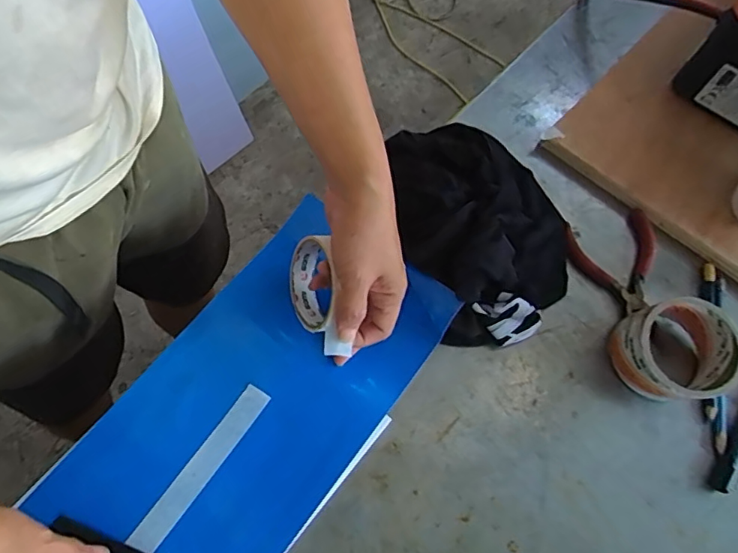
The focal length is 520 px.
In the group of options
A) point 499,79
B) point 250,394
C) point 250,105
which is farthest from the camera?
point 250,105

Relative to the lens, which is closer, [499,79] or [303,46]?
[303,46]

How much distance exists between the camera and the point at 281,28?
337 millimetres

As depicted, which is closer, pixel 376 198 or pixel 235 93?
pixel 376 198

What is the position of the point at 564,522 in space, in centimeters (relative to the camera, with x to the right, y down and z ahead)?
(16.1, 20.5, 45.1)

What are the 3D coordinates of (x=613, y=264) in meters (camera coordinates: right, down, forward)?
(0.243, -0.012, 0.549)

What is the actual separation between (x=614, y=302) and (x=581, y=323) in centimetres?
4.2

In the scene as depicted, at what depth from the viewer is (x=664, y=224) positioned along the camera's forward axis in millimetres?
562

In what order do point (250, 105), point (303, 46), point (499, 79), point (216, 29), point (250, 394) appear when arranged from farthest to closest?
1. point (250, 105)
2. point (216, 29)
3. point (499, 79)
4. point (250, 394)
5. point (303, 46)

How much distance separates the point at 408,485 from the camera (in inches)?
17.93

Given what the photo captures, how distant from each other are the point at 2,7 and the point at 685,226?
0.590 meters

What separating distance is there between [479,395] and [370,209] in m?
0.212

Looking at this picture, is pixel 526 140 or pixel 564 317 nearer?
pixel 564 317

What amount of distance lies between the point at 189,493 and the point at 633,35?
0.700 meters

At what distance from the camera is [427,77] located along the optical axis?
5.318 ft

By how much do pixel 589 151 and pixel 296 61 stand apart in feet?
1.197

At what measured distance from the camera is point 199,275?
2.447 feet

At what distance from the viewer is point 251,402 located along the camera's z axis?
464 millimetres

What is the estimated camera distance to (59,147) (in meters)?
0.330

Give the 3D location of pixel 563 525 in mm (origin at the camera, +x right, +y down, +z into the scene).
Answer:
(160, 207, 450)

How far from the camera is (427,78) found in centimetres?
162.2

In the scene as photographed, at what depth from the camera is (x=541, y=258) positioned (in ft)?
1.707

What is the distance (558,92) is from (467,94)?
1.010 meters
